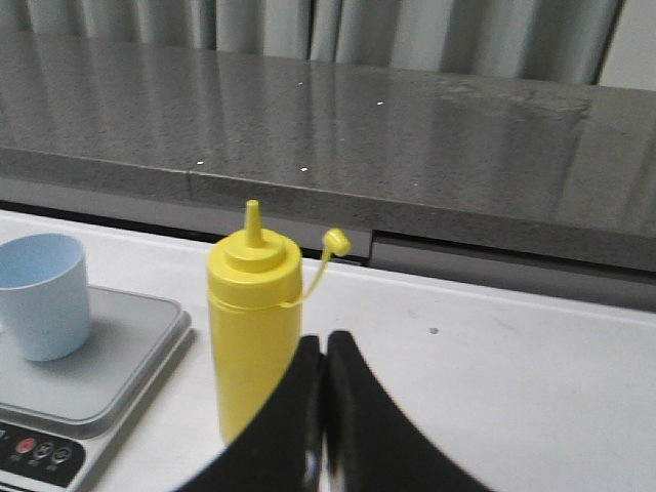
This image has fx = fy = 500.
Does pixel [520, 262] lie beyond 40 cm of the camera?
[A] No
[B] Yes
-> [B]
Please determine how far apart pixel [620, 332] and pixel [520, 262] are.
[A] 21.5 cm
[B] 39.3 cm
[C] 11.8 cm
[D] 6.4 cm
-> [C]
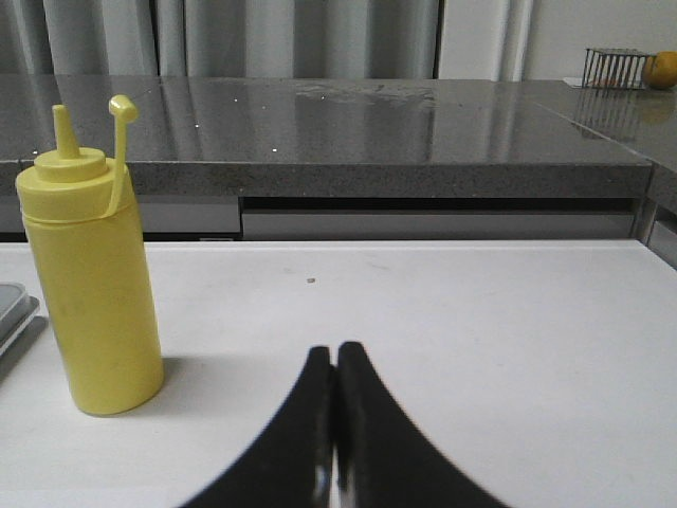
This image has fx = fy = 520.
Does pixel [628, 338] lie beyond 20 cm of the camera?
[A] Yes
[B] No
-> [A]
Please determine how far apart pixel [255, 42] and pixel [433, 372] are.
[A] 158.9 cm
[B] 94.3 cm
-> [B]
